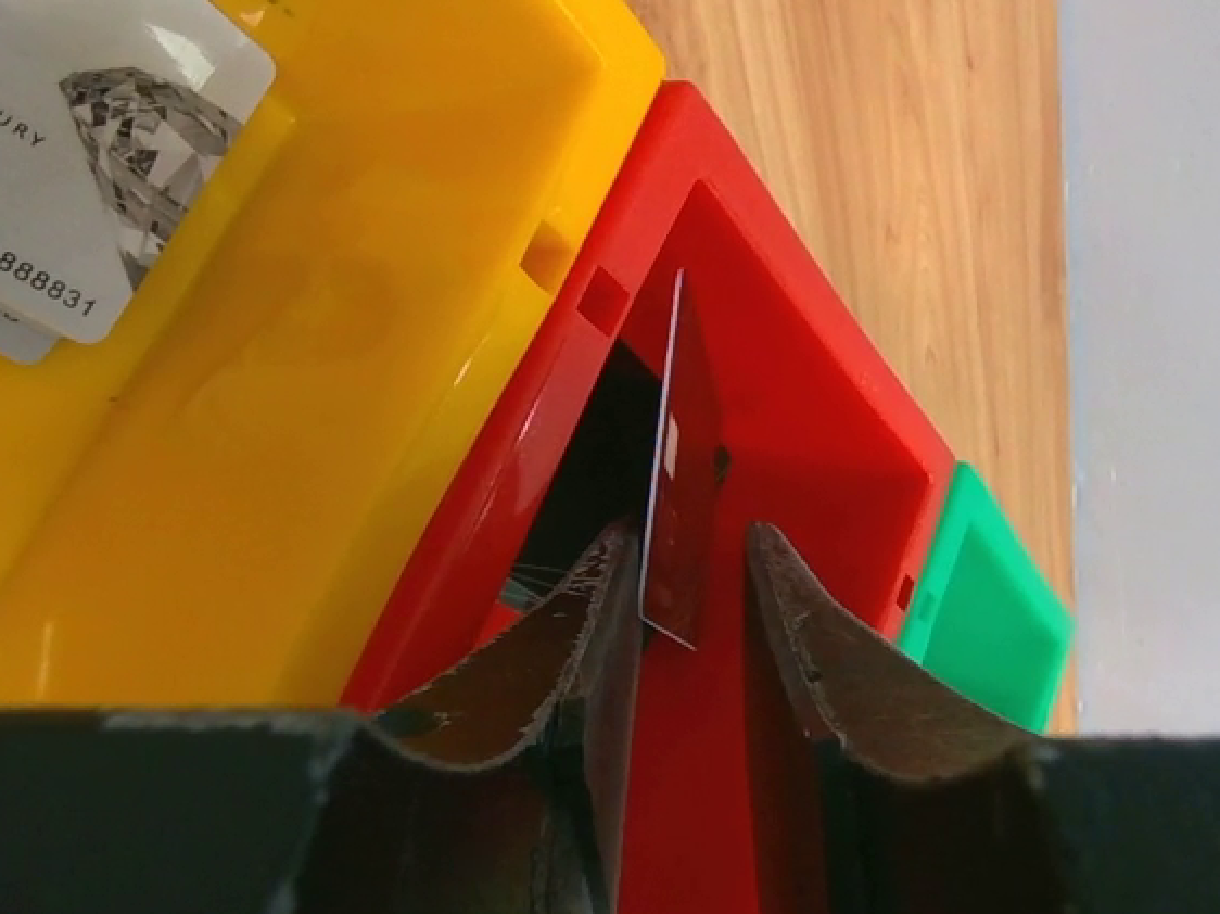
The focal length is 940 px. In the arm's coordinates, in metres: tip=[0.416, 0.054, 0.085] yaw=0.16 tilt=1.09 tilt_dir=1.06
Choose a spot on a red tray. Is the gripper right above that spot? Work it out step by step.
Red tray: pixel (841, 459)
Going straight down, the gripper lands at: (422, 487)
Error right in the picture ≈ 0.069 m
Error up in the picture ≈ 0.005 m
Picture right, in the arm's axes = (cos(yaw), sin(yaw)) = (cos(0.16), sin(0.16)) = (0.987, 0.159)
Picture up, in the arm's axes = (-sin(yaw), cos(yaw)) = (-0.159, 0.987)
Move = error right * picture right + error up * picture up = 0.069 * (0.987, 0.159) + 0.005 * (-0.159, 0.987) = (0.067, 0.016) m
Goal = tip + move = (0.416, 0.054) + (0.067, 0.016) = (0.483, 0.070) m
Length of the move = sqrt(0.067^2 + 0.016^2) = 0.069 m
Lined up (within 0.02 m)? 0.069 >= 0.02, so no
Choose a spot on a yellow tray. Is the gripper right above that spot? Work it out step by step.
Yellow tray: pixel (111, 524)
Going straight down, the gripper lands at: (422, 487)
Error right in the picture ≈ -0.065 m
Error up in the picture ≈ 0.005 m (measured in the arm's xy plane; from this camera angle, the point appears below the landing spot)
Picture right, in the arm's axes = (cos(yaw), sin(yaw)) = (cos(0.16), sin(0.16)) = (0.987, 0.159)
Picture up, in the arm's axes = (-sin(yaw), cos(yaw)) = (-0.159, 0.987)
Move = error right * picture right + error up * picture up = -0.065 * (0.987, 0.159) + 0.005 * (-0.159, 0.987) = (-0.065, -0.005) m
Goal = tip + move = (0.416, 0.054) + (-0.065, -0.005) = (0.351, 0.049) m
Length of the move = sqrt((-0.065)^2 + (-0.005)^2) = 0.065 m
Lined up (within 0.02 m)? 0.065 >= 0.02, so no
